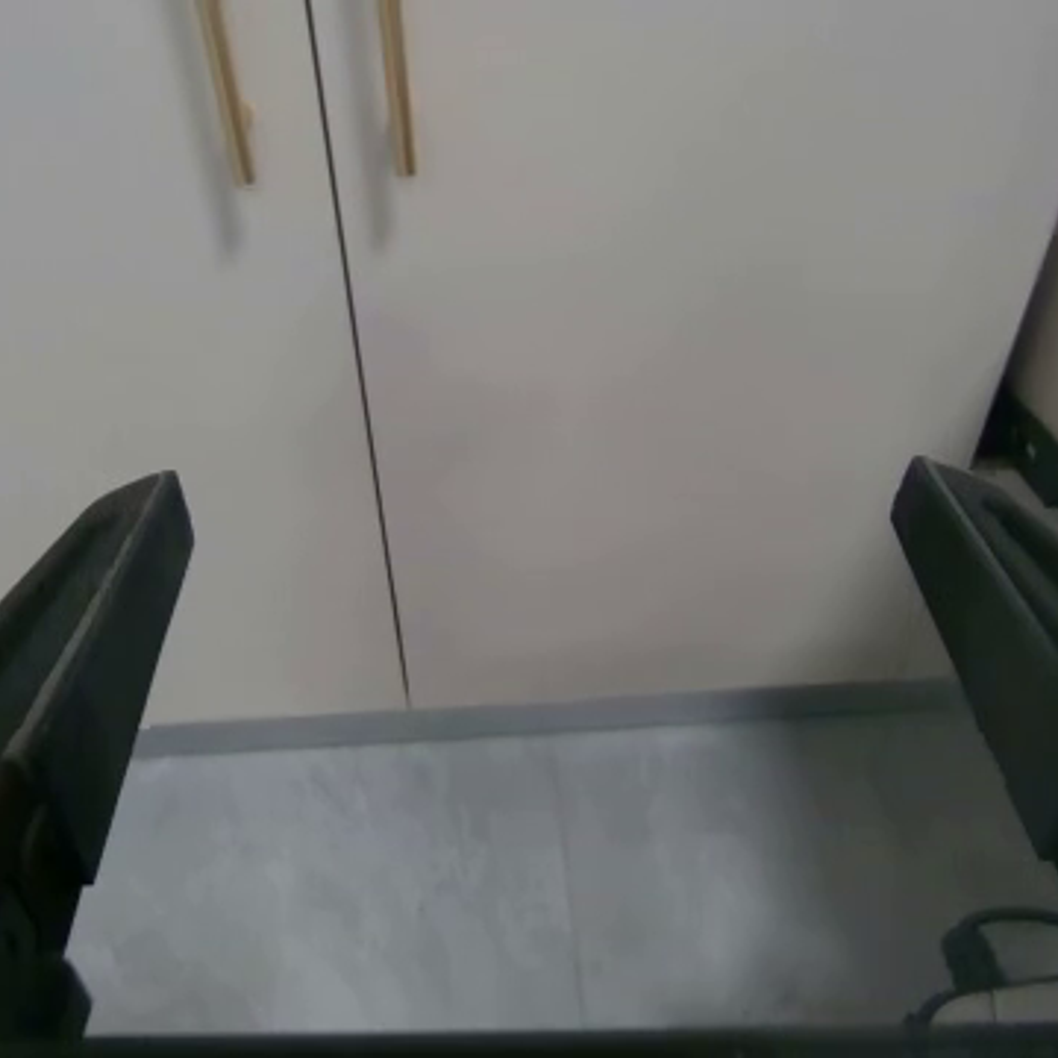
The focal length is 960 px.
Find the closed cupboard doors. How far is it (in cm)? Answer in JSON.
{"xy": [715, 354], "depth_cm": 58.5}
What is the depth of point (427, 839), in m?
0.843
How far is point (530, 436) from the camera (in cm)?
61.9
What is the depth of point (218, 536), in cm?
65.5
